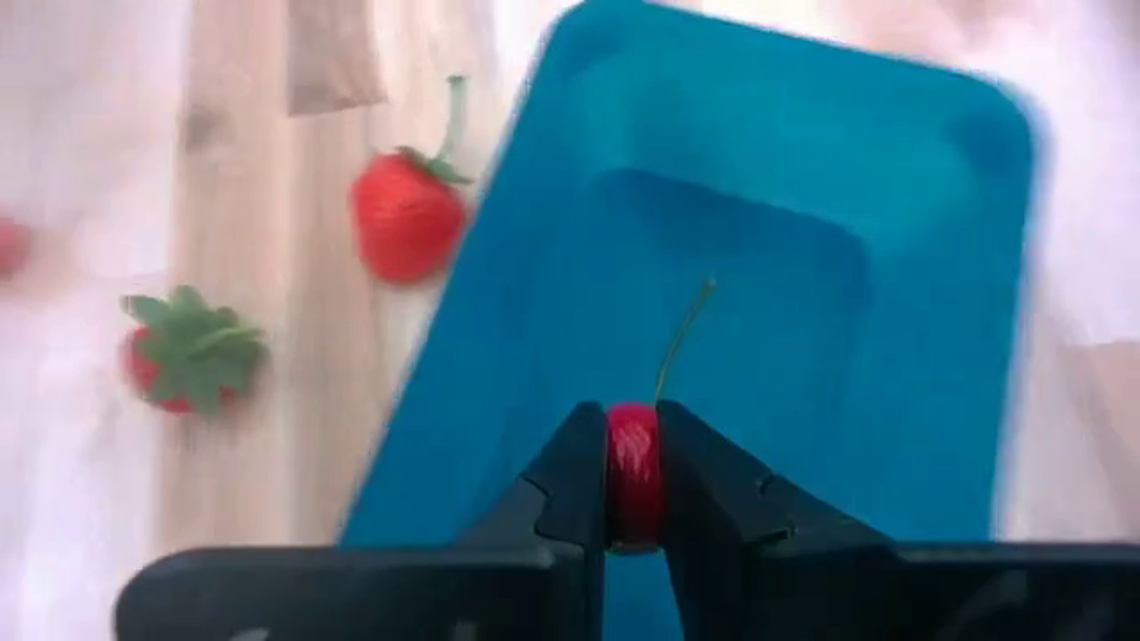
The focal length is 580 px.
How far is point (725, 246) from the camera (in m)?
0.203
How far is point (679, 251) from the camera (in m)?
0.204
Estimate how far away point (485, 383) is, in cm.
17.9
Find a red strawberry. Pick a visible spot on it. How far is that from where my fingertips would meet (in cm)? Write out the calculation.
Where the fingertips would meet: pixel (627, 423), depth: about 10.9 cm
Red strawberry: pixel (405, 198), depth: about 17.9 cm
Forward = object depth - fingertip depth = 17.9 - 10.9 = 7.0 cm
Right of the fingertips: about -6.2 cm
Down from the fingertips: about -5.8 cm
Distance = sqrt(forward^2 + right^2 + down^2) = sqrt(7.0^2 + (-6.2)^2 + (-5.8)^2) = 11.0 cm
